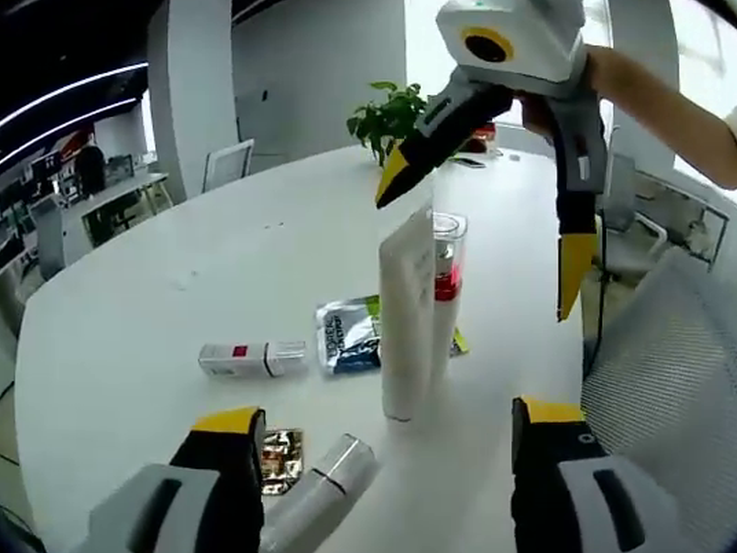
Question: What is the distance between the spot at (260, 46) and the spot at (406, 314), measured point to point, in meters? Leave out the unit.
Answer: 3.671

Question: Report the depth value at the spot at (480, 462). (in meters) Leave out the unit.
Answer: 0.190

Question: i need the depth for the spot at (406, 362)
(in meters) Leave out the unit.
Answer: 0.162

Question: Compute the depth of the spot at (234, 257) in camera coordinates. (in meters) Leave out the unit.
Answer: 0.502

